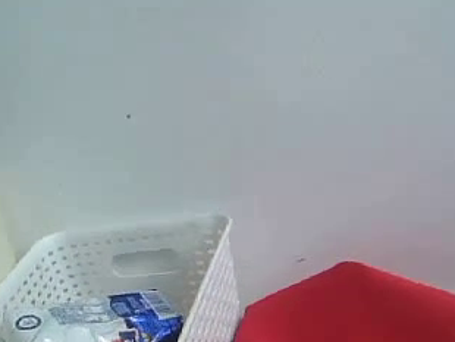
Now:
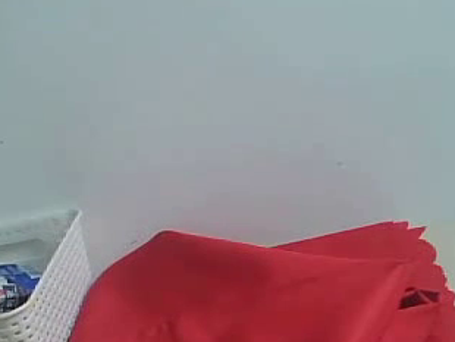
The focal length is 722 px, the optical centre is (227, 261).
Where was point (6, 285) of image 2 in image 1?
[125, 331]
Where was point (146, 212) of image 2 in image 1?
[321, 222]
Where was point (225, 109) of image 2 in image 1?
out of view
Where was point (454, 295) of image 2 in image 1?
out of view
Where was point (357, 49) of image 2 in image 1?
out of view
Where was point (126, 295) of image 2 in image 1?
out of view
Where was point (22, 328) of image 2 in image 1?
out of view
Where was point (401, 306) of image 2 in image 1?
out of view
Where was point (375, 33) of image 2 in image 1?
out of view
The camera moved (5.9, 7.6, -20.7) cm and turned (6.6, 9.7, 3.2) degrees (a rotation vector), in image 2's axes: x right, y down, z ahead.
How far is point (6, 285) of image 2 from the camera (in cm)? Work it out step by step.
In image 1: (125, 331)
Lens distortion: small
With the camera's turn undone = (125, 331) rotated by (-6.6, -9.7, -3.2) degrees = (-1, 430)
Disparity in y = 430 - 285 = 145 px
Pixels from centre = 430 - 261 = 169 px
Depth = (focal length * move down - pixels from centre * move ahead) / disparity = (722 * 7.6 - 169 * (-20.7)) / 145 = (5487.2 - (-3498.3)) / 145 = 8985.5 / 145 = 62.0 cm
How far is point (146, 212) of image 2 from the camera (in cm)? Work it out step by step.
In image 1: (321, 222)
Lens distortion: small
With the camera's turn undone = (321, 222) rotated by (-6.6, -9.7, -3.2) degrees = (198, 304)
Disparity in y = 304 - 212 = 92 px
Pixels from centre = 304 - 261 = 43 px
Depth = (focal length * move down - pixels from centre * move ahead) / disparity = (722 * 7.6 - 43 * (-20.7)) / 92 = (5487.2 - (-890.1)) / 92 = 6377.3 / 92 = 69.3 cm
